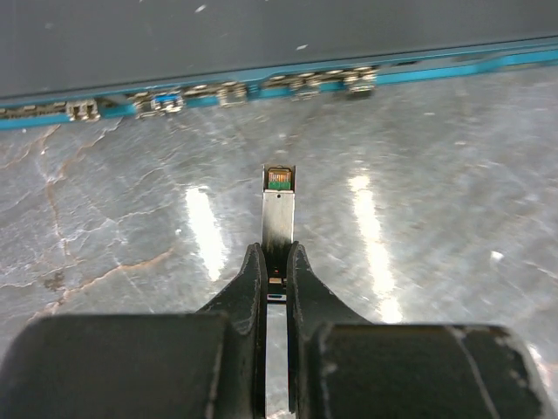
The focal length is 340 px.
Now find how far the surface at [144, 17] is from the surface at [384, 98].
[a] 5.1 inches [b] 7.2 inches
[a]
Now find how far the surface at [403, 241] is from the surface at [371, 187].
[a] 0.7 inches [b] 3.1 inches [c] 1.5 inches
[c]
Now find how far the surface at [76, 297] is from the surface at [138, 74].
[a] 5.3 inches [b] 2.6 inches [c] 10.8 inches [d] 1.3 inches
[a]
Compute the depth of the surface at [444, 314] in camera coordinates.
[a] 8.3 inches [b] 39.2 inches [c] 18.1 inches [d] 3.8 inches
[a]
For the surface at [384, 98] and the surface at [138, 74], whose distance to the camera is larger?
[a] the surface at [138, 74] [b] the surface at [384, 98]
[b]
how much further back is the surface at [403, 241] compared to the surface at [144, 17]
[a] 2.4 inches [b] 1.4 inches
[a]
